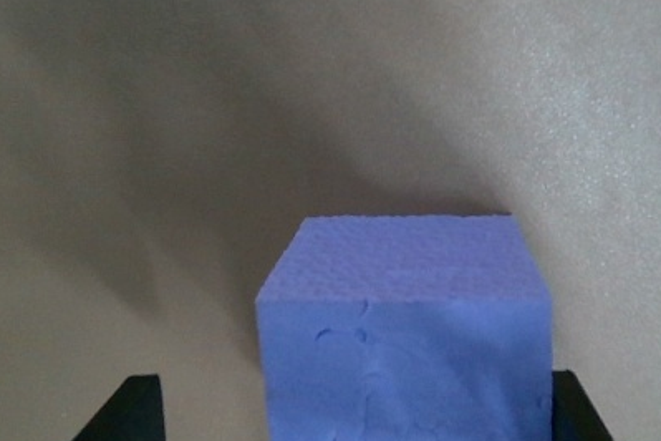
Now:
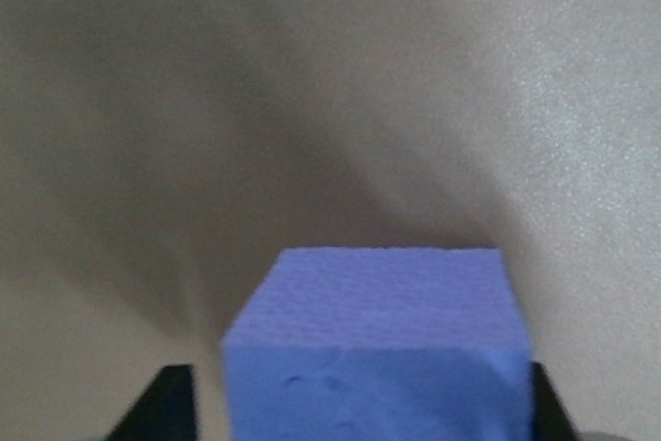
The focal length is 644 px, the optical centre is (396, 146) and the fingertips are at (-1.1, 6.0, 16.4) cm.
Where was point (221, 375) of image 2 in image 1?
[251, 333]
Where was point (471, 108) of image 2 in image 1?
[482, 79]
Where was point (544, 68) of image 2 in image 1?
[552, 40]
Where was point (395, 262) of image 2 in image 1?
[414, 228]
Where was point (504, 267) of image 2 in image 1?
[519, 231]
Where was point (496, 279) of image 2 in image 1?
[512, 241]
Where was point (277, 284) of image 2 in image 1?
[302, 248]
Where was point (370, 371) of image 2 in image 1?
[398, 323]
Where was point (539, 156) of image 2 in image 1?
[548, 125]
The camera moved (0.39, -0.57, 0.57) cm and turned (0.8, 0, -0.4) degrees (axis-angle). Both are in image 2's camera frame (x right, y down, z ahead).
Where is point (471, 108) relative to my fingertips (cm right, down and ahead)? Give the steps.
Match in image 1: (482, 79)
Lens distortion: small
Without the rotation = (482, 79) rotated by (-0.8, 0, 0.4) degrees = (482, 89)
Parallax in y = 89 - 108 = -19 px
Pixels from centre = 89 - 146 = -57 px
Depth = (focal length * move down - pixels from centre * move ahead) / parallax = (644 * (-0.57) - (-57) * 0.57) / (-19) = (-367.08 - (-32.49)) / (-19) = -334.59 / (-19) = 17.6 cm
Right of the camera = (x - centre x) * depth / focal length = (471 - 396) * 17.6 / 644 = 2.0 cm
Down from the camera = (y - centre y) * depth / focal length = (108 - 146) * 17.6 / 644 = -1.0 cm
From the fingertips = (right, down, depth) - fingertips = (2.0, -1.0, 17.6) - (-1.1, 6.0, 16.4) = (3.1, -7.0, 1.2) cm
If I closed now, would that point be between the fingertips? no
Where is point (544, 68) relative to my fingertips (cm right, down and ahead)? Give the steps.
Match in image 1: (552, 40)
Lens distortion: small
Without the rotation = (552, 40) rotated by (-0.8, 0, 0.4) degrees = (552, 50)
Parallax in y = 50 - 68 = -18 px
Pixels from centre = 50 - 146 = -96 px
Depth = (focal length * move down - pixels from centre * move ahead) / parallax = (644 * (-0.57) - (-96) * 0.57) / (-18) = (-367.08 - (-54.72)) / (-18) = -312.36 / (-18) = 17.4 cm
Right of the camera = (x - centre x) * depth / focal length = (544 - 396) * 17.4 / 644 = 4.0 cm
Down from the camera = (y - centre y) * depth / focal length = (68 - 146) * 17.4 / 644 = -2.1 cm
From the fingertips = (right, down, depth) - fingertips = (4.0, -2.1, 17.4) - (-1.1, 6.0, 16.4) = (5.1, -8.1, 1.0) cm
If I closed now, would that point be between the fingertips? no
